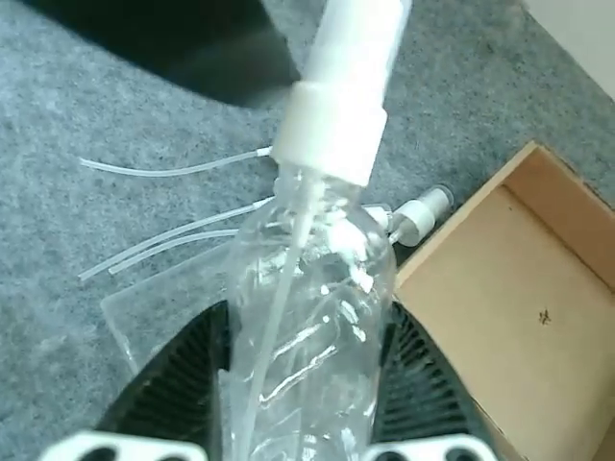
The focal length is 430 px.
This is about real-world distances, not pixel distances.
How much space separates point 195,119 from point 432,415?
0.219m

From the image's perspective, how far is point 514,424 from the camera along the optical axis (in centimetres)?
22.9

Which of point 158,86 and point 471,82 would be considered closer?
point 158,86

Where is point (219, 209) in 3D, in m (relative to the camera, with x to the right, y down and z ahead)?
(-0.054, -0.011, 0.235)

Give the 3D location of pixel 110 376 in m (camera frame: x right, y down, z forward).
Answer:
(-0.091, 0.064, 0.190)

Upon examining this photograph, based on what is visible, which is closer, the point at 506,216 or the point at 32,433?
the point at 32,433

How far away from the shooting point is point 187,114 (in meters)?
0.253

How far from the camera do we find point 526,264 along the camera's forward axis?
27.3 centimetres

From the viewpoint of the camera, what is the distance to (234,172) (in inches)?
9.69

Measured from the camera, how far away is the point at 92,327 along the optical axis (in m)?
0.196

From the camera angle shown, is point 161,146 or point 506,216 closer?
point 161,146

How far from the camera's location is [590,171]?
327 mm

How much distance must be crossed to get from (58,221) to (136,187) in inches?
1.56

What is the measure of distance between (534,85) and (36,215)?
35.7cm

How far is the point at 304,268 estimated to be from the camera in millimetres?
95

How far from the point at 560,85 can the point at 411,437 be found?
369 millimetres

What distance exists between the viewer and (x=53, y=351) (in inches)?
7.39

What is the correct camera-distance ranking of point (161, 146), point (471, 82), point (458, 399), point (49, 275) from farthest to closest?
point (471, 82), point (161, 146), point (49, 275), point (458, 399)

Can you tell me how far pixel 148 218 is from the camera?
222 millimetres

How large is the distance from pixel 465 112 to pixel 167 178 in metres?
0.213

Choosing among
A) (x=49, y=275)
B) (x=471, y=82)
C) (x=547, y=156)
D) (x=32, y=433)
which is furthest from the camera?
(x=471, y=82)

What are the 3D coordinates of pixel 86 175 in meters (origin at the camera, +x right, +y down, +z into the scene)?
(-0.119, -0.029, 0.223)

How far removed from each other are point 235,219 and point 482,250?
5.96 inches
